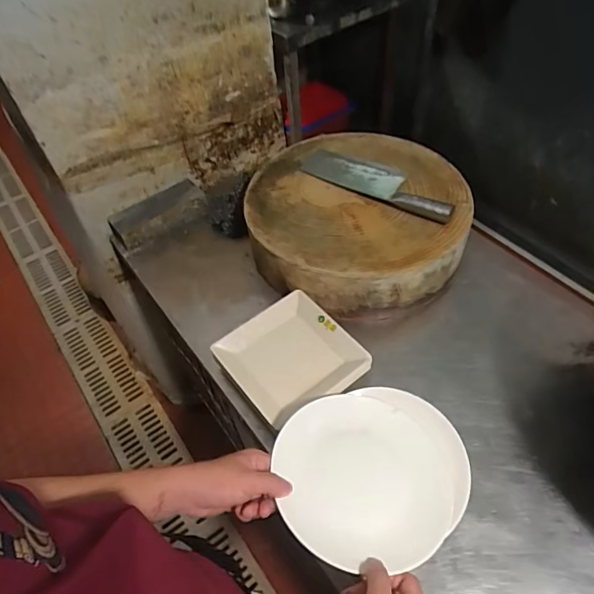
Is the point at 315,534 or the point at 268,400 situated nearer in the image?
the point at 315,534

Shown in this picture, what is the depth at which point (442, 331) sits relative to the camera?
80.4 centimetres

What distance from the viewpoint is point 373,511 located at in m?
0.55

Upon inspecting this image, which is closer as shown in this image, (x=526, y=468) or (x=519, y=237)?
(x=526, y=468)

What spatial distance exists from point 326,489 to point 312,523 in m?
0.04

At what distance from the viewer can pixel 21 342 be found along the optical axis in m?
2.04

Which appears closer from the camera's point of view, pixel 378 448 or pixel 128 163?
pixel 378 448

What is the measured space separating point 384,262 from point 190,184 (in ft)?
1.75

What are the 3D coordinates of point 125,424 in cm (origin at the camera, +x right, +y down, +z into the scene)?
(-61.3, 45.5, 165.9)

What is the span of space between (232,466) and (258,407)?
0.511 ft

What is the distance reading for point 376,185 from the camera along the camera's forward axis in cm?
88.8

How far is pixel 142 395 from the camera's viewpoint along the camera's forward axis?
174.8 cm

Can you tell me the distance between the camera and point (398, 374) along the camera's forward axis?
2.469 feet

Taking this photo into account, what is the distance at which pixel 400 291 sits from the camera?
77.4cm

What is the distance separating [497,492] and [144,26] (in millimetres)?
970

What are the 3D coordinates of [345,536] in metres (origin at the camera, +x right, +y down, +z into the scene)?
(0.054, 0.268, 0.518)

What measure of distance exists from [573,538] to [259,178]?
779 millimetres

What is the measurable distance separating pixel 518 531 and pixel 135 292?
0.93 metres

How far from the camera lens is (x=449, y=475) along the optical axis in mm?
607

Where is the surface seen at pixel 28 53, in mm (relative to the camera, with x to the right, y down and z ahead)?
(-447, -404, 770)

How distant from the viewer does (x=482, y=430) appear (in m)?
0.69

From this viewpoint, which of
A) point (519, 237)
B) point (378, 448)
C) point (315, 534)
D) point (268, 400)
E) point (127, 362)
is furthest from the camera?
point (519, 237)

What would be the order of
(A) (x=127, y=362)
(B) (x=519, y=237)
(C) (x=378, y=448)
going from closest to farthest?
(C) (x=378, y=448)
(A) (x=127, y=362)
(B) (x=519, y=237)
